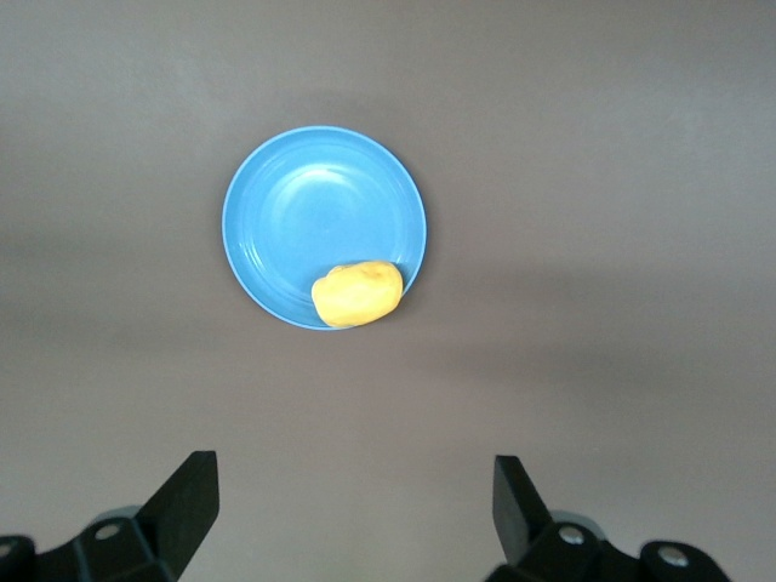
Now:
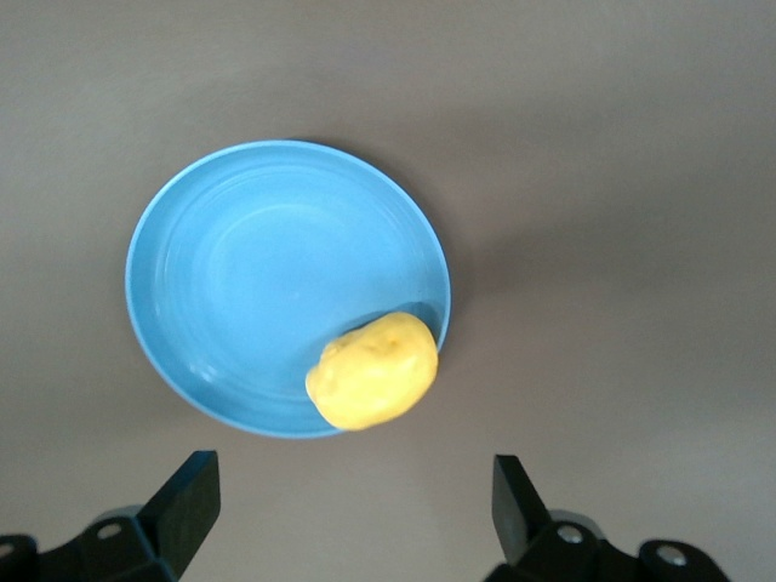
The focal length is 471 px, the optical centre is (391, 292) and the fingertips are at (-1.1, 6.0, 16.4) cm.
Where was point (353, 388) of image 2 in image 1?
[344, 292]
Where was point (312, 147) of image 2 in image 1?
[363, 138]
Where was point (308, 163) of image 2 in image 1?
[359, 149]
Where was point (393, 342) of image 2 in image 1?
[378, 273]
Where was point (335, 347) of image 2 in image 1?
[341, 267]
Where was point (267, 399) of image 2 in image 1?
[285, 298]
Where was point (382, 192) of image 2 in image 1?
[400, 181]
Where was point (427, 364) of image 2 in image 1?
[394, 295]
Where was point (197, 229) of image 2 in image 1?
[275, 175]
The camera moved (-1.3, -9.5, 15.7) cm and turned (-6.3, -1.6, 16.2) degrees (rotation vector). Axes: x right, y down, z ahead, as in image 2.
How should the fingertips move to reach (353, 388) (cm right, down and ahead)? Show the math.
Match in image 1: (344, 292)
Lens distortion: small
With the camera's turn undone = (344, 292) rotated by (6.3, 1.6, -16.2) degrees = (351, 252)
Disparity in y = 252 - 388 = -136 px
Pixels from centre = 252 - 292 = -40 px
Depth = (focal length * move down - pixels from centre * move ahead) / disparity = (471 * (-9.5) - (-40) * 15.7) / (-136) = (-4474.5 - (-628)) / (-136) = -3846.5 / (-136) = 28.3 cm
Right of the camera = (x - centre x) * depth / focal length = (353 - 391) * 28.3 / 471 = -2.3 cm
Down from the camera = (y - centre y) * depth / focal length = (388 - 292) * 28.3 / 471 = 5.8 cm
Offset = (right, down, depth) - fingertips = (-2.3, 5.8, 28.3) - (-1.1, 6.0, 16.4) = (-1.2, -0.2, 11.9) cm
Would closing now pinch that exact spot? no
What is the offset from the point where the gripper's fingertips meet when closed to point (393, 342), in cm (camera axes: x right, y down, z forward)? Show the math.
Match in image 1: (378, 273)
Lens distortion: small
With the camera's turn undone = (378, 273) rotated by (6.3, 1.6, -16.2) degrees = (379, 224)
Disparity in y = 224 - 342 = -118 px
Pixels from centre = 224 - 292 = -68 px
Depth = (focal length * move down - pixels from centre * move ahead) / disparity = (471 * (-9.5) - (-68) * 15.7) / (-118) = (-4474.5 - (-1067.6)) / (-118) = -3406.9 / (-118) = 28.9 cm
Right of the camera = (x - centre x) * depth / focal length = (393 - 391) * 28.9 / 471 = 0.1 cm
Down from the camera = (y - centre y) * depth / focal length = (342 - 292) * 28.9 / 471 = 3.1 cm
Offset = (right, down, depth) - fingertips = (0.1, 3.1, 28.9) - (-1.1, 6.0, 16.4) = (1.2, -2.9, 12.5) cm
Would closing now pinch that exact spot? no
